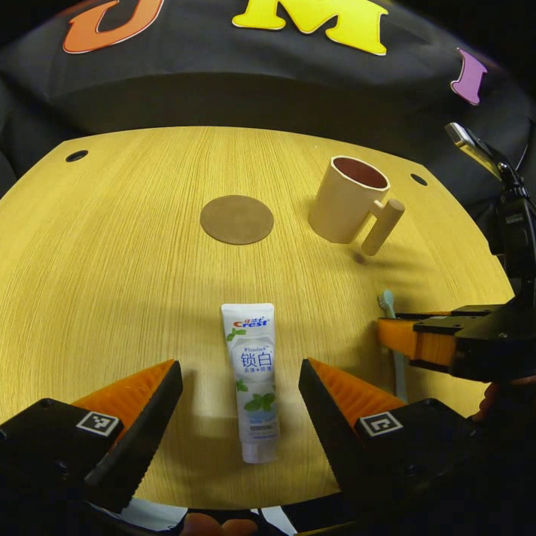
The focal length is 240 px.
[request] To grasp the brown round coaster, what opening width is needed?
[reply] 8.3 cm
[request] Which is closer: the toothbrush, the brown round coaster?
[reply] the toothbrush
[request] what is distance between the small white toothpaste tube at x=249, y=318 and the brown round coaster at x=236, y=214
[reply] 14.2 cm
